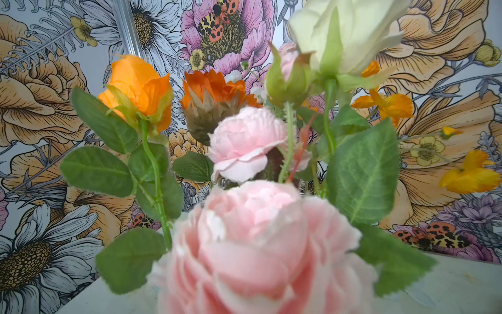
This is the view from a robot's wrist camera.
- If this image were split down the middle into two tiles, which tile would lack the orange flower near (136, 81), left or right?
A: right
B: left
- A
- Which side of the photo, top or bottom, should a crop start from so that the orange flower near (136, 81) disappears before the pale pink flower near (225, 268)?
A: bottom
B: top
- B
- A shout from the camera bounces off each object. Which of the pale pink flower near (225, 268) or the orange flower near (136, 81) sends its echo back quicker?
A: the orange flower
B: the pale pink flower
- B
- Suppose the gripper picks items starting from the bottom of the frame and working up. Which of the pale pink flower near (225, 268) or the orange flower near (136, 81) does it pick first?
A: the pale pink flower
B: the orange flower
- A
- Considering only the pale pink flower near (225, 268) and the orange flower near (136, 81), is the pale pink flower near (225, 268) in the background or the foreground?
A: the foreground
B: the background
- A
